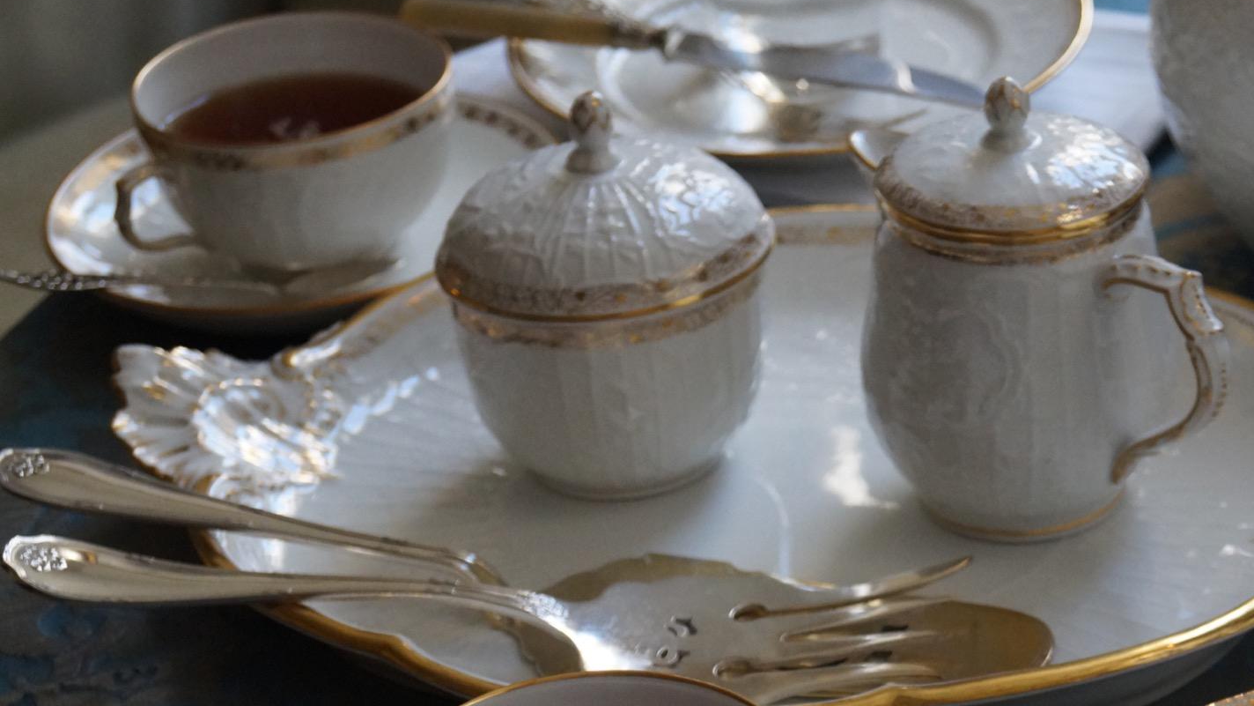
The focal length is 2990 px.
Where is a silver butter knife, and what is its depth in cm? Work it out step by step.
Pixel: (685, 45)
Endpoints: (402, 7), (981, 92)
Span in pixels = sqrt((981 - 402)^2 + (92 - 7)^2) = 585 px
Real span ≈ 20.1 cm
Distance = focal length * real span / span in pixels = 2990 * 20.1 / 585 = 102.7 cm
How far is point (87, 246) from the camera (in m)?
0.987
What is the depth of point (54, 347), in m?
0.947
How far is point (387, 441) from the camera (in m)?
0.898
